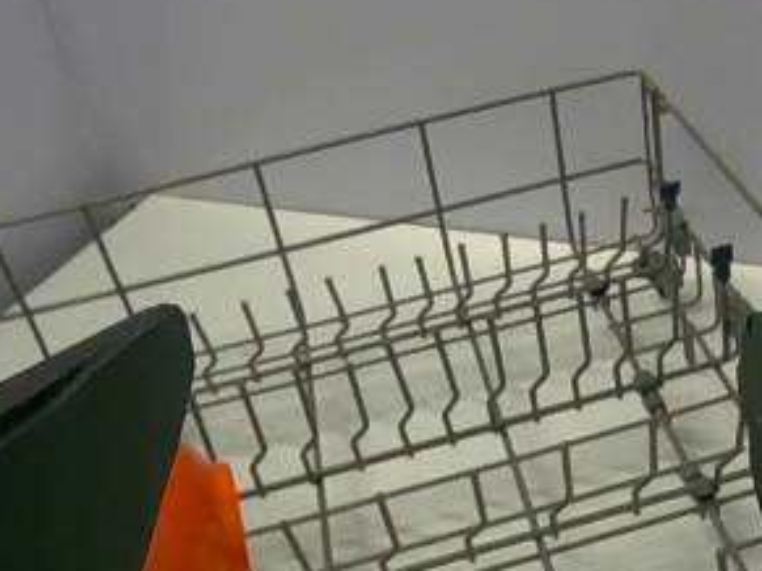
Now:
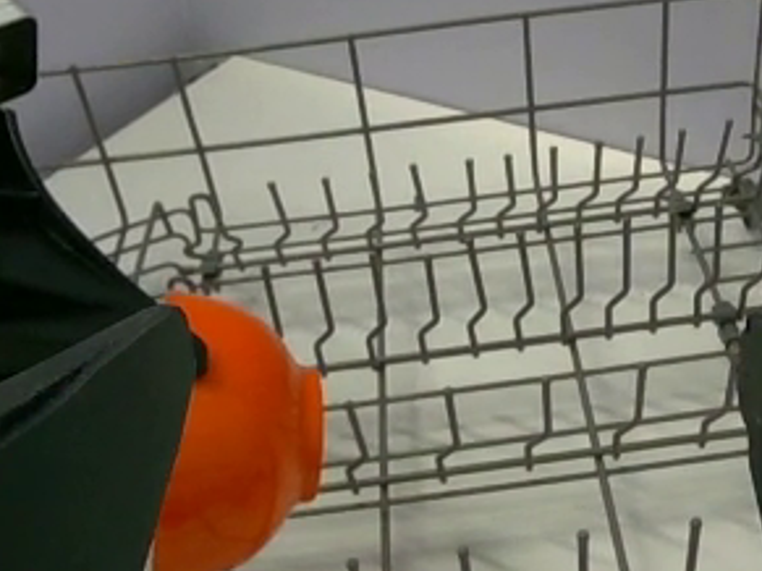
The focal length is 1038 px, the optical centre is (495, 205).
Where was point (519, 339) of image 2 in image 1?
[451, 434]
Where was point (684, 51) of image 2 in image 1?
[576, 137]
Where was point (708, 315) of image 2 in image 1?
[629, 386]
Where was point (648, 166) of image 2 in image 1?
[555, 250]
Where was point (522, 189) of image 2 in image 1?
[439, 289]
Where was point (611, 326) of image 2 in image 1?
[538, 409]
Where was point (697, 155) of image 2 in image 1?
[602, 234]
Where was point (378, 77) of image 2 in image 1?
[288, 198]
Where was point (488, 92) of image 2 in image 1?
[395, 200]
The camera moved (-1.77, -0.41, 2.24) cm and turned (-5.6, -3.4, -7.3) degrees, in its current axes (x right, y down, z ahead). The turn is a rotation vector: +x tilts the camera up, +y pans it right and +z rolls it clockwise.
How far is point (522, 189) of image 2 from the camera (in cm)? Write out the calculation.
In image 1: (439, 289)
Lens distortion: small
Without the rotation = (439, 289) rotated by (5.6, 3.4, 7.3) degrees = (497, 184)
Shift in x = 497 − 522 = -25 px
Pixels from centre = 497 − 495 = 2 px
Depth = (focal length × move right − pixels from centre × move ahead) / shift = (1038 × (-1.77) − 2 × 2.24) / (-25) = (-1837.26 − 4.48) / (-25) = -1841.74 / (-25) = 73.7 cm
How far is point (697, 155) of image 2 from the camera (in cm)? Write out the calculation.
In image 1: (602, 234)
Lens distortion: small
Without the rotation = (602, 234) rotated by (5.6, 3.4, 7.3) degrees = (667, 150)
Shift in x = 667 − 697 = -30 px
Pixels from centre = 667 − 495 = 172 px
Depth = (focal length × move right − pixels from centre × move ahead) / shift = (1038 × (-1.77) − 172 × 2.24) / (-30) = (-1837.26 − 385.28) / (-30) = -2222.54 / (-30) = 74.1 cm
